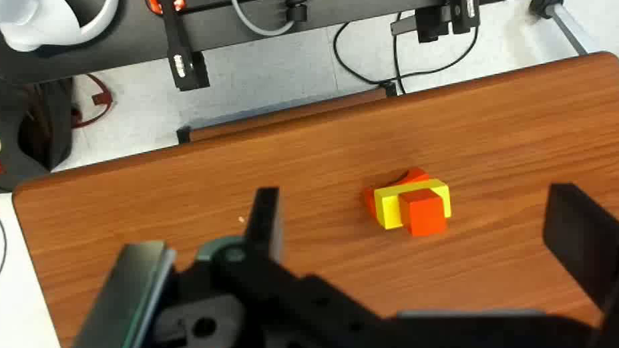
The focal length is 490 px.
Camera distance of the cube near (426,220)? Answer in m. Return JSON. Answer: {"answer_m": 0.389}
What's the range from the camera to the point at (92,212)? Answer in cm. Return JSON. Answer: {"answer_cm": 45.7}
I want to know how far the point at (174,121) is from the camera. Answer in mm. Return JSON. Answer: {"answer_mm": 1171}
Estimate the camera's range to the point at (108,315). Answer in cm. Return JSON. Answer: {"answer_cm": 9.6}
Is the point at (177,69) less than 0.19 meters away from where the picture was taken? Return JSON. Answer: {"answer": false}
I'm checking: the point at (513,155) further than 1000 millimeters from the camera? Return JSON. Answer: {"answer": false}
